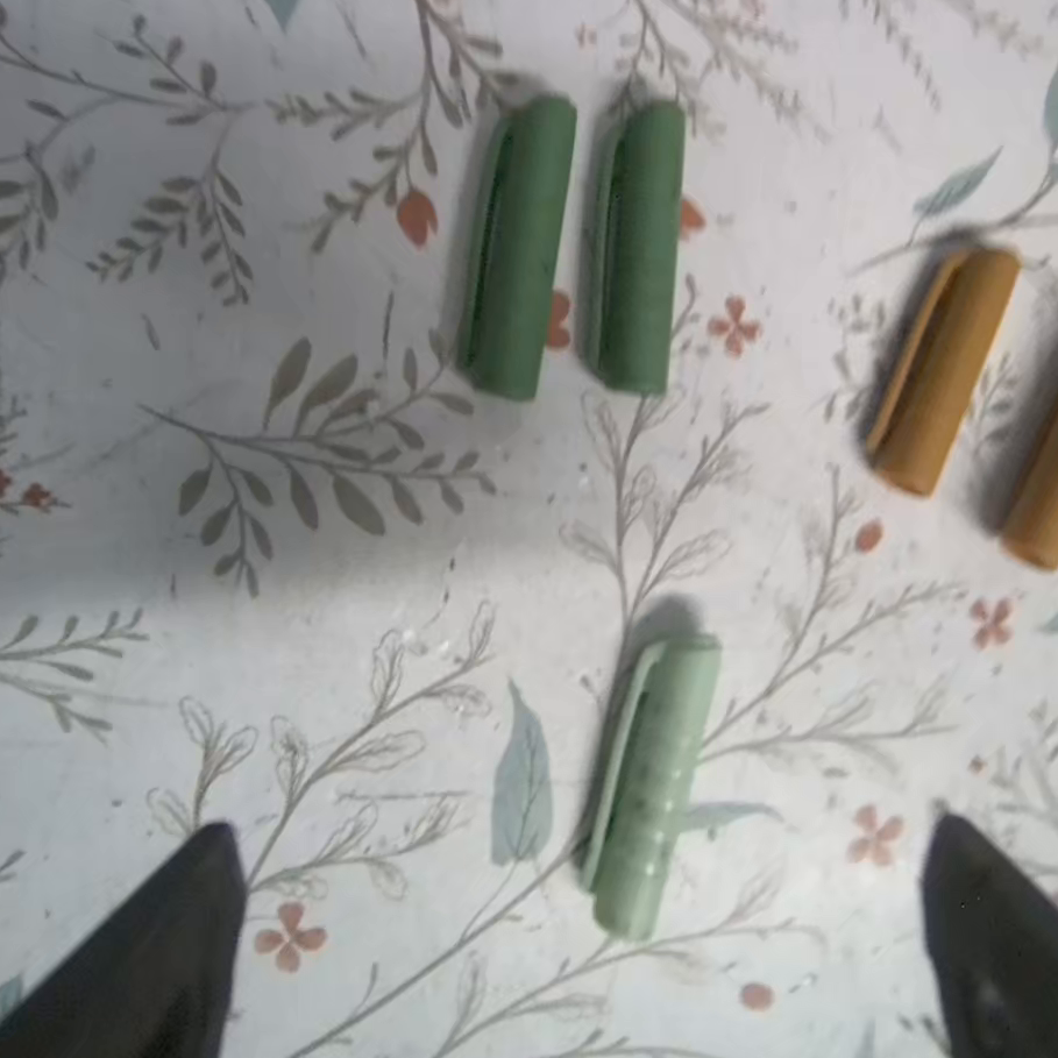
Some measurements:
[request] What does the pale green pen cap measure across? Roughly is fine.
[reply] 0.02 metres
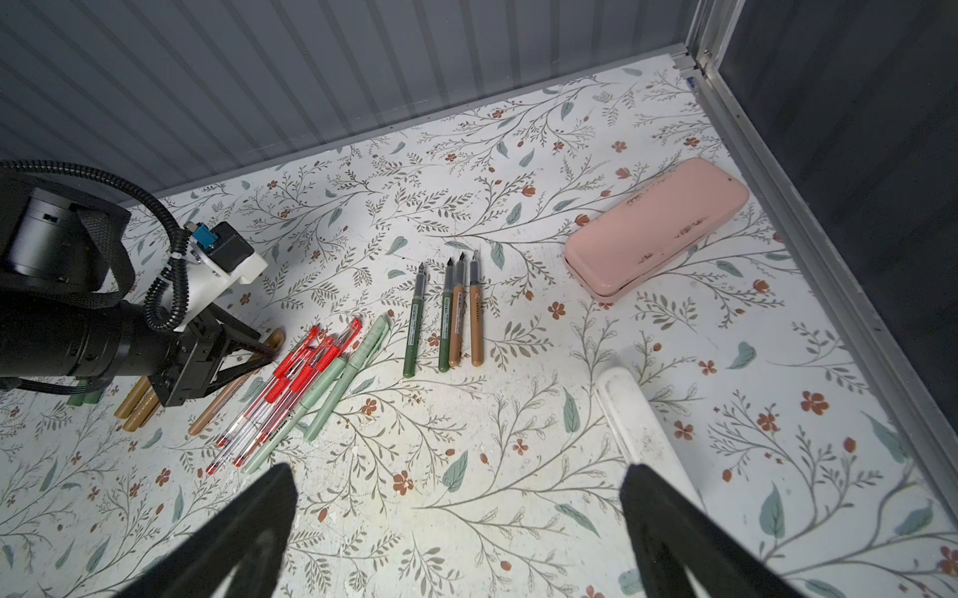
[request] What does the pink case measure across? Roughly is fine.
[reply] 0.07 metres
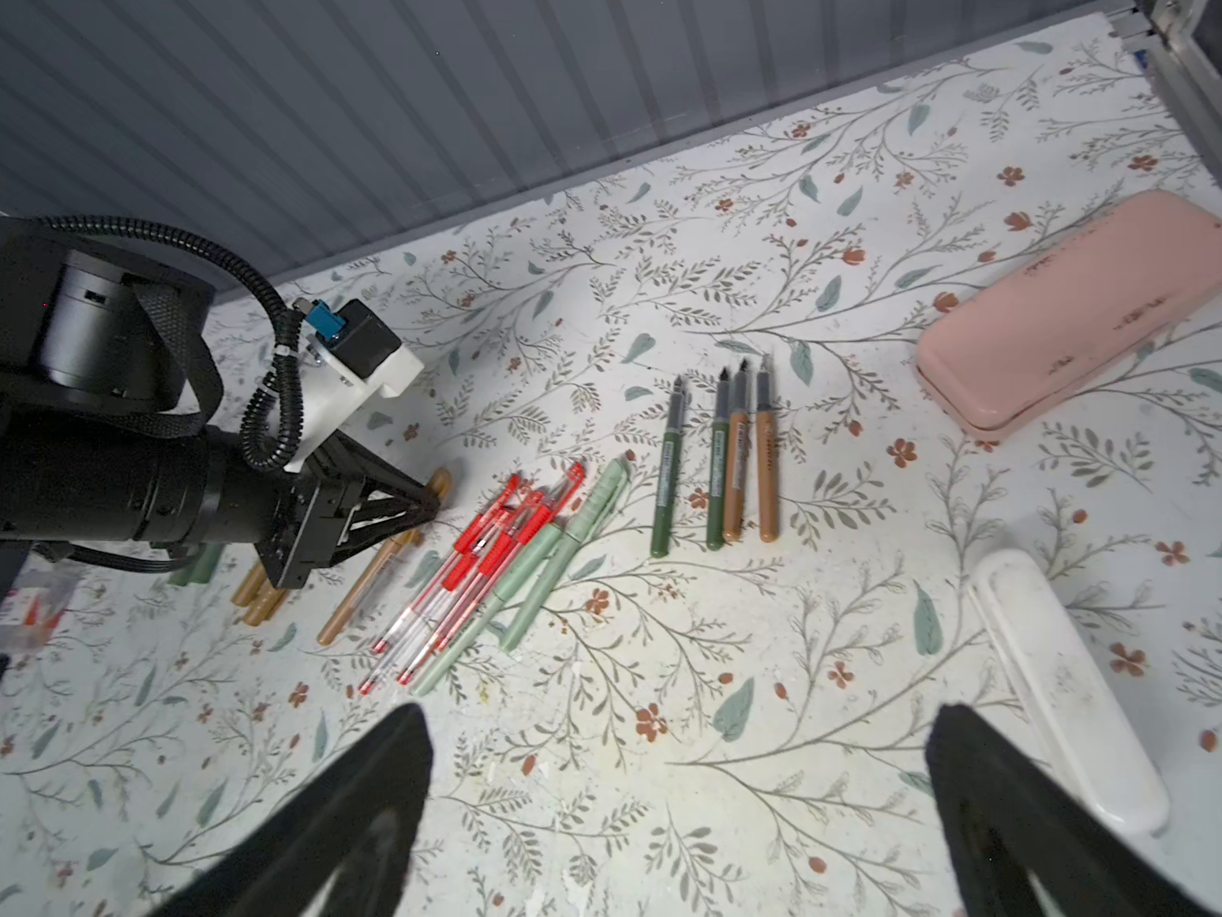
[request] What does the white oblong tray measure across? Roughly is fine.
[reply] 0.03 metres
